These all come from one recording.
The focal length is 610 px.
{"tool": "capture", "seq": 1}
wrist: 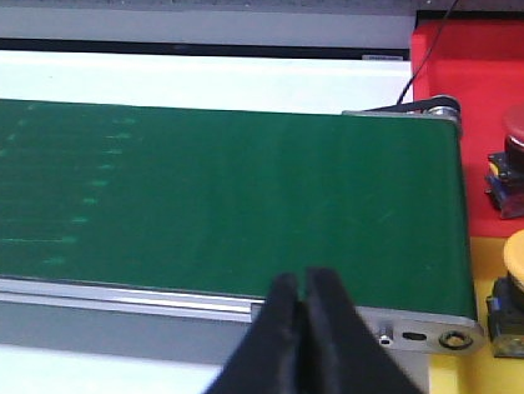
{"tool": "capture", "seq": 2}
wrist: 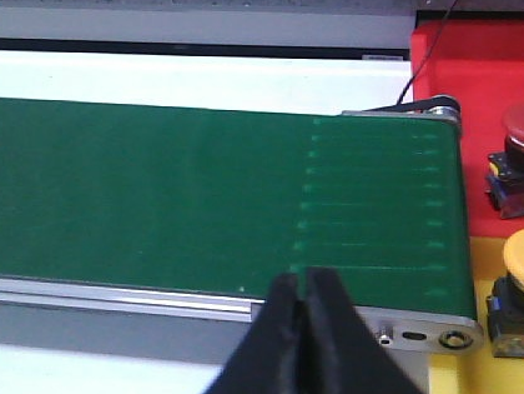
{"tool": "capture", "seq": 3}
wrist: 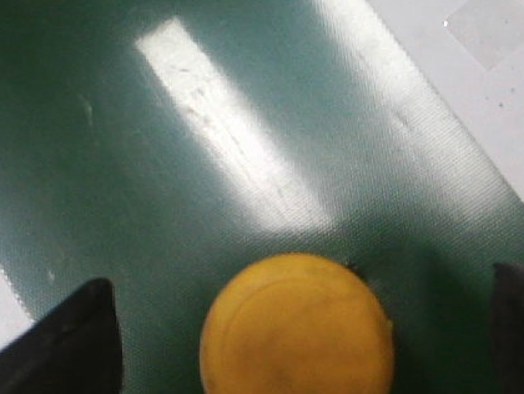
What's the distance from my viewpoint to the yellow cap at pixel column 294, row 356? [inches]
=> 5.3 inches
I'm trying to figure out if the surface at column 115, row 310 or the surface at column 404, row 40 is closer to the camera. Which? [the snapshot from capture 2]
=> the surface at column 115, row 310
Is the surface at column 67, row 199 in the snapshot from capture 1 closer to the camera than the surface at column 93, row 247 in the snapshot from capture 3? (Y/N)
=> N
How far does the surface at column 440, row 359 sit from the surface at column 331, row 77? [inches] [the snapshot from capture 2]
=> 12.3 inches
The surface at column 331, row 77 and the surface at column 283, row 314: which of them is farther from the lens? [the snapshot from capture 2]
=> the surface at column 331, row 77
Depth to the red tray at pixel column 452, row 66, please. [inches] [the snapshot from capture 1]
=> 21.9 inches
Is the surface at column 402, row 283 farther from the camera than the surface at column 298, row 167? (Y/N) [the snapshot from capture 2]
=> N
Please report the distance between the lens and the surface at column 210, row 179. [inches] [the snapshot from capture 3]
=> 7.9 inches
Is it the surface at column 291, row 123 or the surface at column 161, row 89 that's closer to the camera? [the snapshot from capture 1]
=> the surface at column 291, row 123
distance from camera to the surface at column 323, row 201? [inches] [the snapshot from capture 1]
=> 14.1 inches
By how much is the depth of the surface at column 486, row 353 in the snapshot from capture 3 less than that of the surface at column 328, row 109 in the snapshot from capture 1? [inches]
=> 13.7 inches
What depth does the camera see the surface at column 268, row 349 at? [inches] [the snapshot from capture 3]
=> 5.4 inches
